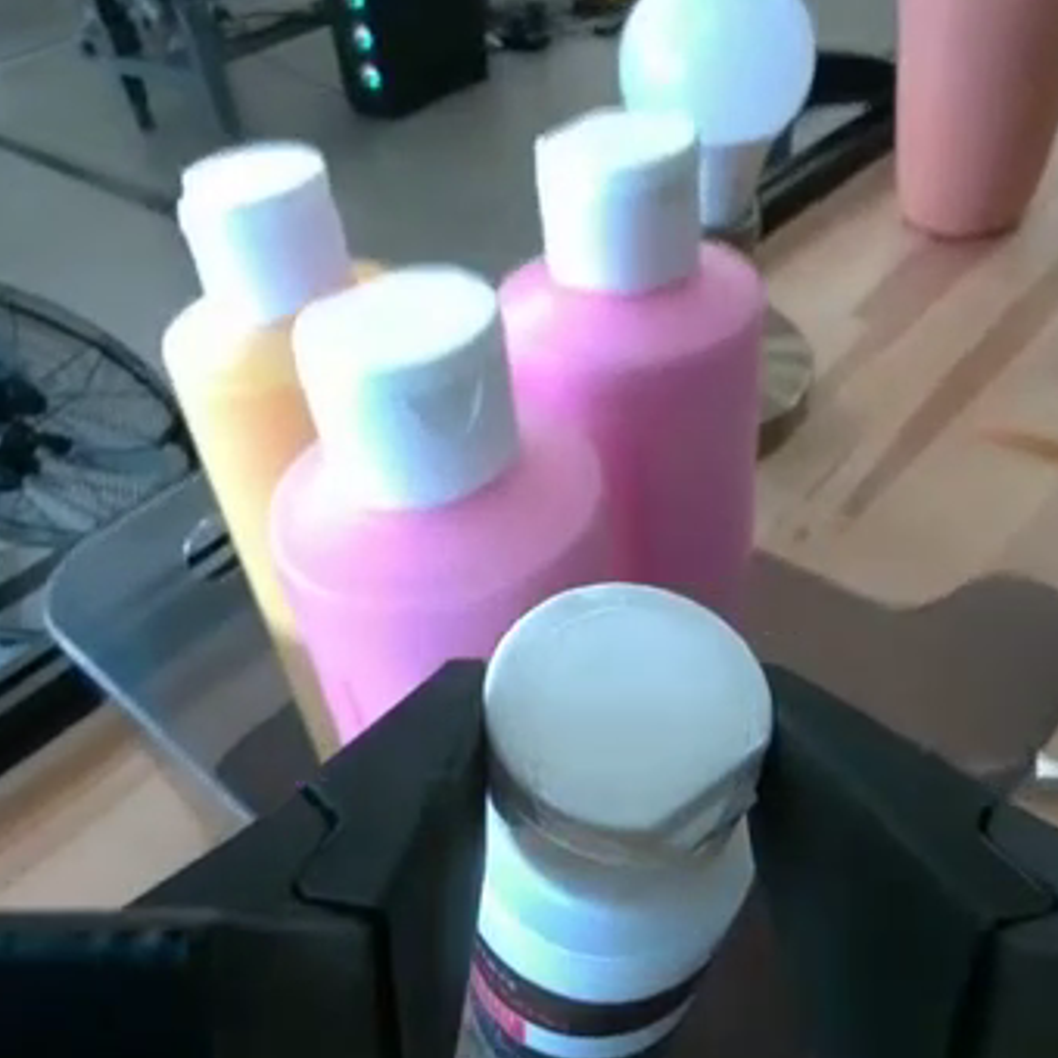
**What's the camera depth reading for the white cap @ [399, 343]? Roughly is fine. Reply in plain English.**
Looks like 5 inches.

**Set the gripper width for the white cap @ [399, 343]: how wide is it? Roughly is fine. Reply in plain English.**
About 1 inch, judging by the image.

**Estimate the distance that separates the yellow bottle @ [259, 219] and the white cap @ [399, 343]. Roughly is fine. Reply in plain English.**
2 inches or so.

